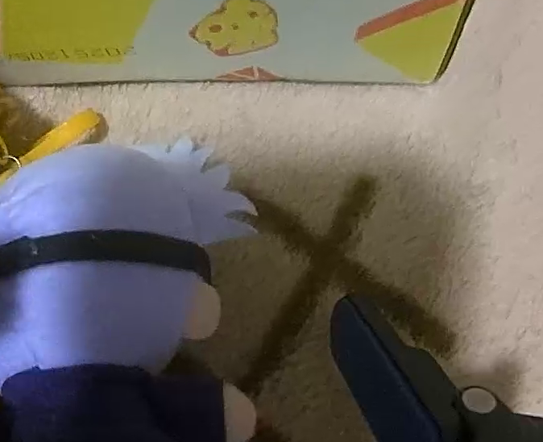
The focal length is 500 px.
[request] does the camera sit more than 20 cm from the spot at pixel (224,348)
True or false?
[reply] false
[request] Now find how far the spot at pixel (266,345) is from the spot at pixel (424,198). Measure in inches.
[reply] Roughly 2.4 in.
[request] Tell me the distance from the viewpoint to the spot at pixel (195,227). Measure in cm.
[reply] I'd say 11.3 cm.
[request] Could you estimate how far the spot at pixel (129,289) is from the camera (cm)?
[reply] It's roughly 9.2 cm from the lens.
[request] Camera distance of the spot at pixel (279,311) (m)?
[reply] It's roughly 0.133 m from the lens.
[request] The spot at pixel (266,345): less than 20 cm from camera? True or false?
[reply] true
